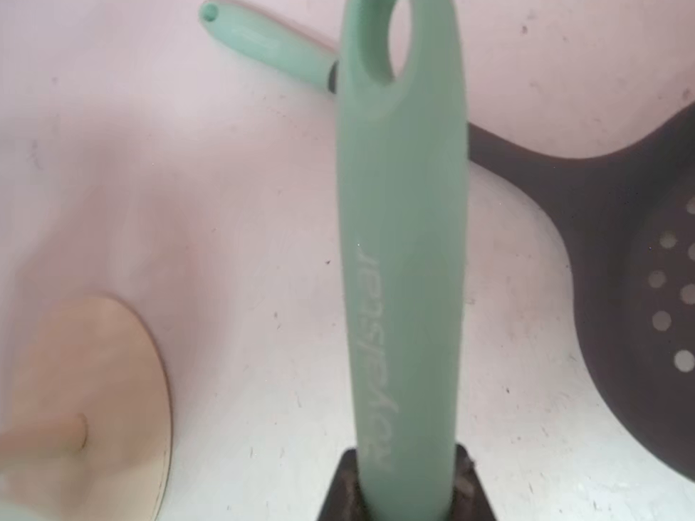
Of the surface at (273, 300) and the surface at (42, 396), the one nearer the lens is the surface at (273, 300).
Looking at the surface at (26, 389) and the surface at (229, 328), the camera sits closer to the surface at (229, 328).
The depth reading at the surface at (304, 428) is 232 mm.
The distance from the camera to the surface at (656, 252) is 142 mm.
